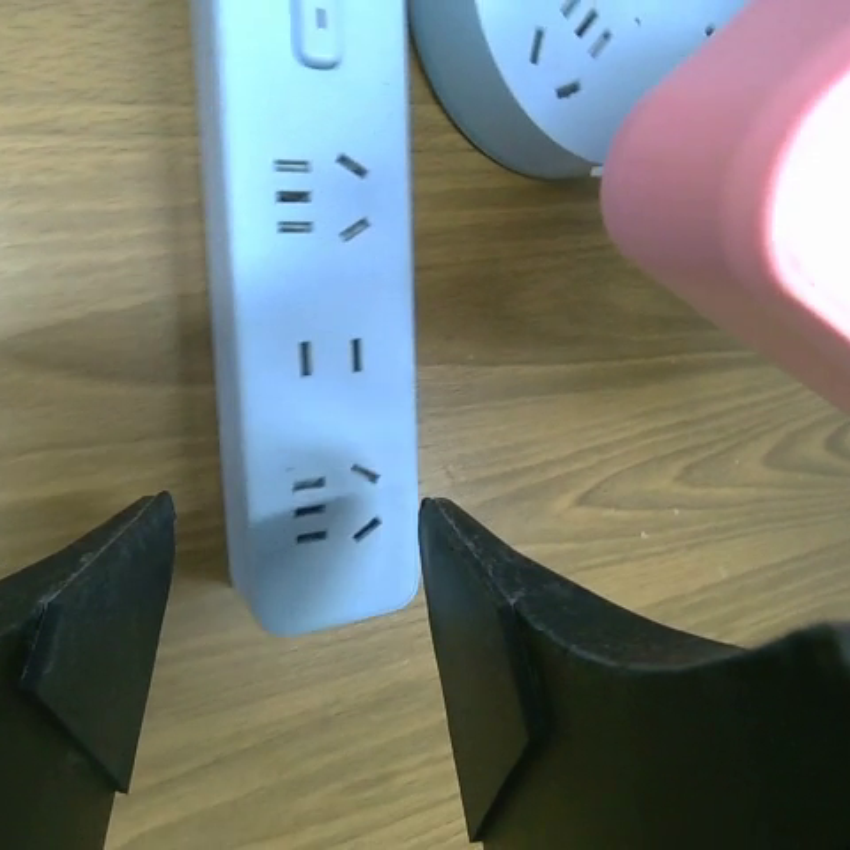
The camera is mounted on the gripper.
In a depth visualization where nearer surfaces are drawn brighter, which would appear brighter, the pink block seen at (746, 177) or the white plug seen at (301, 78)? the pink block
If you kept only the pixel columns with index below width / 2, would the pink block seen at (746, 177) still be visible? no
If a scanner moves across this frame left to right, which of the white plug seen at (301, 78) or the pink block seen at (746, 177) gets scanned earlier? the white plug
